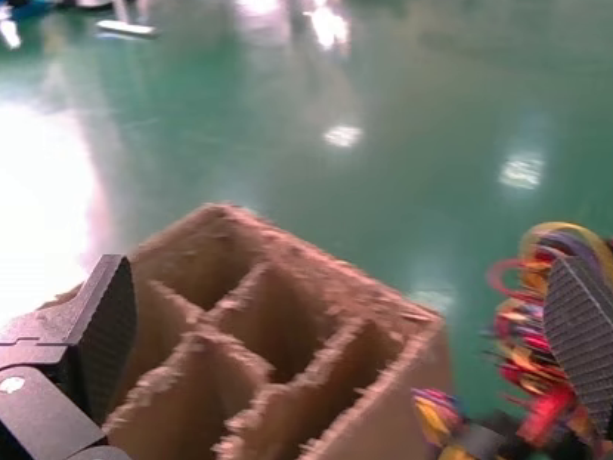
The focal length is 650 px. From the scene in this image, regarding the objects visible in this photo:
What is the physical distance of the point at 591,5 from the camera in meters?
3.415

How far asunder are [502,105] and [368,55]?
2.828ft

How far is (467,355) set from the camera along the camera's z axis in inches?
66.74

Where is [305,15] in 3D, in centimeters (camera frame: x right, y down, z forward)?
(-1.2, -128.5, 387.9)

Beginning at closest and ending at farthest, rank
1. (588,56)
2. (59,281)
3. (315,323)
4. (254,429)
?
(254,429) < (315,323) < (59,281) < (588,56)

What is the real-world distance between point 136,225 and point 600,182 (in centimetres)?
164.9

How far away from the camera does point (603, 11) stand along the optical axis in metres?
3.321

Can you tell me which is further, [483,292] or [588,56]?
[588,56]

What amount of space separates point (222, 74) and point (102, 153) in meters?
0.823

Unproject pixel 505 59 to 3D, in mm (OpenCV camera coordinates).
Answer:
(924, -788, 3007)

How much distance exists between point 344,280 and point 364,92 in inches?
100.38

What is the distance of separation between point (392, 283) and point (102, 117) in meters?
1.903

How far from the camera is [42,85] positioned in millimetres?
3620

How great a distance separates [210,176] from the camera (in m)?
2.604

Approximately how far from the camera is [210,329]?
51.0 centimetres

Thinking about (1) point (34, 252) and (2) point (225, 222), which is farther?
(1) point (34, 252)

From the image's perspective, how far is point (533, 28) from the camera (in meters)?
3.253

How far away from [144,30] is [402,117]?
2.081 meters

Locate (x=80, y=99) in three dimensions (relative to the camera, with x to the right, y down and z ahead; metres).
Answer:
(-1.198, -0.688, 3.395)

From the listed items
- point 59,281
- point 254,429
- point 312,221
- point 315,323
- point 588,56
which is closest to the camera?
point 254,429

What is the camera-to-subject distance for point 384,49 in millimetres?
3317

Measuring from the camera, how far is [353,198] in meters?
2.336

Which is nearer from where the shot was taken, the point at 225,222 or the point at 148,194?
the point at 225,222
